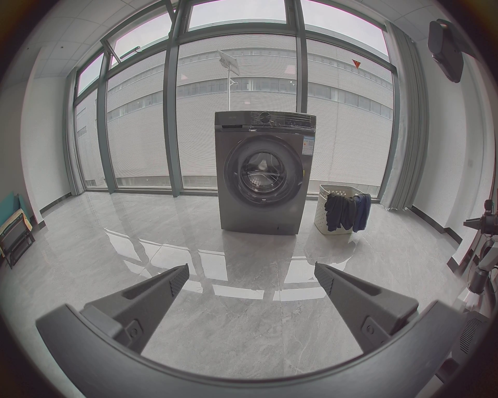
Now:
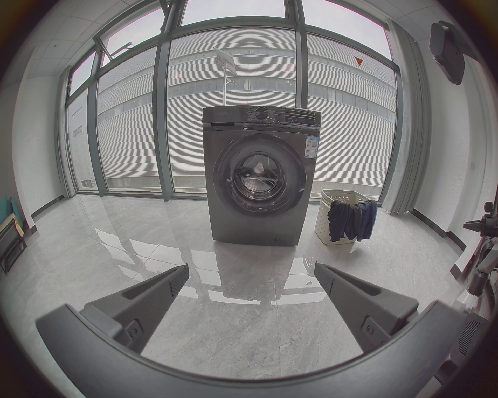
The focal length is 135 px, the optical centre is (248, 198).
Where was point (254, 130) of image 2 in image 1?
[259, 132]
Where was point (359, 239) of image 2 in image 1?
[355, 230]
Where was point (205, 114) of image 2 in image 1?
[217, 118]
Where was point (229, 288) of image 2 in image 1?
[236, 268]
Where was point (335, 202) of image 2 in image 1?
[331, 195]
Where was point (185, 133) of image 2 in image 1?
[191, 133]
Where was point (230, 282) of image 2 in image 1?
[238, 264]
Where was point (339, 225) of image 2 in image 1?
[334, 215]
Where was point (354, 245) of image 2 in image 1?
[351, 236]
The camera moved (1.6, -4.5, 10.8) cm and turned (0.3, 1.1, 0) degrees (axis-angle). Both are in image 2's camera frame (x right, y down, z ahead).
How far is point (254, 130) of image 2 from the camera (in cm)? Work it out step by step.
Same point in image 1: (259, 132)
Lens distortion: too large to triangulate
Depth ≈ 59.4 cm
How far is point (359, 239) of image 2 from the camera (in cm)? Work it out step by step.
Same point in image 1: (355, 230)
Lens distortion: too large to triangulate
Depth ≈ 79.6 cm
